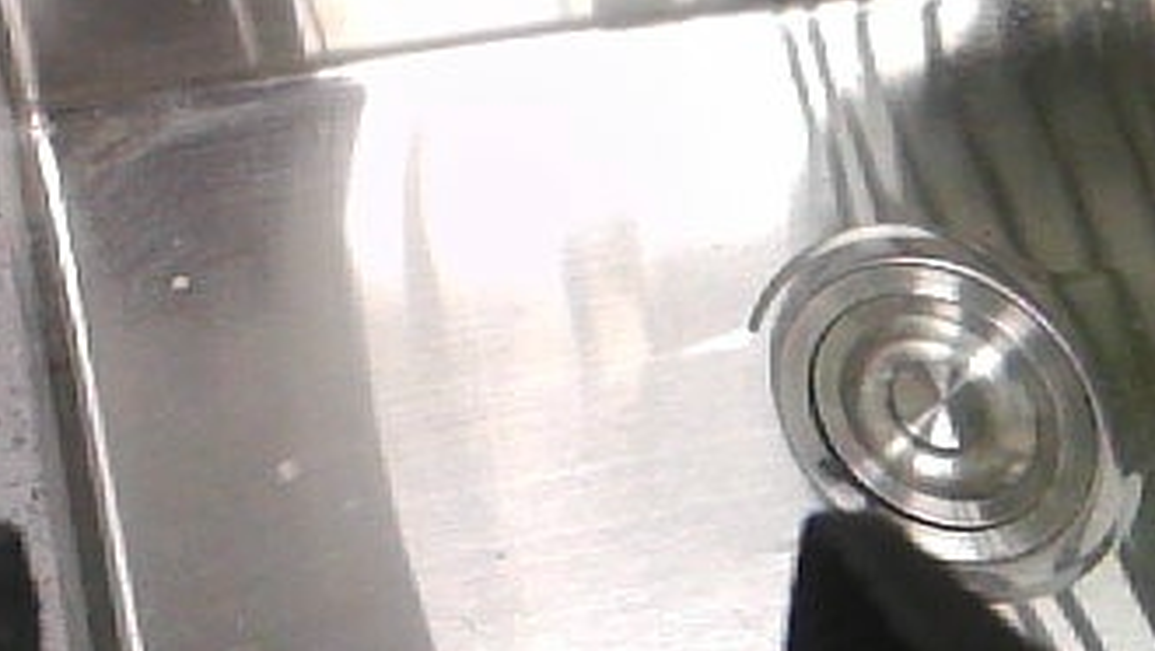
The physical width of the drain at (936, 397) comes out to 13.5 cm.
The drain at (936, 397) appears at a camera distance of 58.7 cm.
